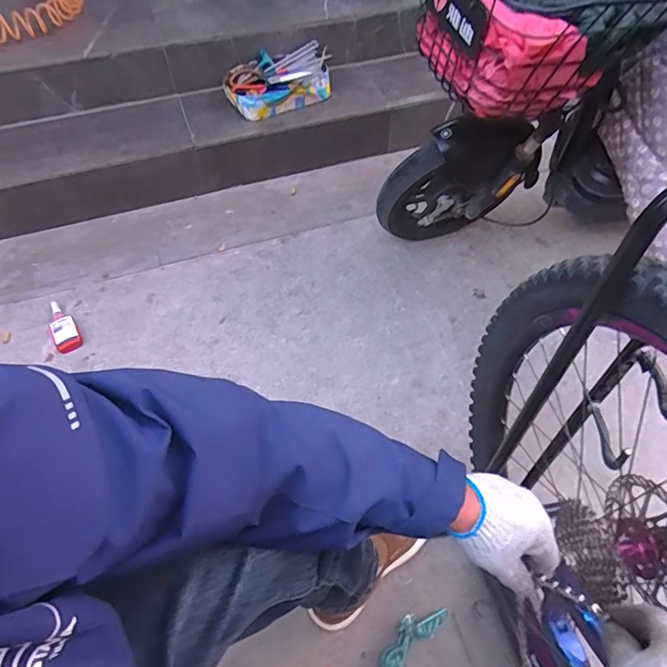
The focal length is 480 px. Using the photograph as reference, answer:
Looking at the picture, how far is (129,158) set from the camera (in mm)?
1346

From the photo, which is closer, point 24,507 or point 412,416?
point 24,507

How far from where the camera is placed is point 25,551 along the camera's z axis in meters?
0.219

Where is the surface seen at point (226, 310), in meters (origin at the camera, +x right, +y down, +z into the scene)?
(-0.261, -0.057, 1.183)

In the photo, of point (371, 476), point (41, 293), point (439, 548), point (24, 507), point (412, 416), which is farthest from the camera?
point (41, 293)

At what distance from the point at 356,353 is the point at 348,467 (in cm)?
73.4

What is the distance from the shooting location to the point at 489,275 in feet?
3.943

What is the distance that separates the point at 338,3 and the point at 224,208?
673 mm

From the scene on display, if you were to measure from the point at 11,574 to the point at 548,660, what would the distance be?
2.449 feet

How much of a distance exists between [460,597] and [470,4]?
894mm

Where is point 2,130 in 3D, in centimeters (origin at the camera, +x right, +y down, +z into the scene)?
(-94.4, -57.9, 137.6)

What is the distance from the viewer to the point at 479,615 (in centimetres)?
80.4

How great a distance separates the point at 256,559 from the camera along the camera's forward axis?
15.32 inches

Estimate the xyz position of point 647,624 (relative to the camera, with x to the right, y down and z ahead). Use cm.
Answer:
(26.0, 24.1, 40.1)

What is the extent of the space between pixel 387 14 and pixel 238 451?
1495 mm

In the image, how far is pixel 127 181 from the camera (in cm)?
133.1

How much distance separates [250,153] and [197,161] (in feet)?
0.495

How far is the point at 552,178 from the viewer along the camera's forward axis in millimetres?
1123

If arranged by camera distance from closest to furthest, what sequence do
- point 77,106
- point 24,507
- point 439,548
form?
point 24,507
point 439,548
point 77,106

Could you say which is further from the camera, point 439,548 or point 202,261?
point 202,261

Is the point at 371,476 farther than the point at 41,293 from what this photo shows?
No

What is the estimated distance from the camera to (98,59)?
1.328m

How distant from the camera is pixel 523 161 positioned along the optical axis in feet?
3.145
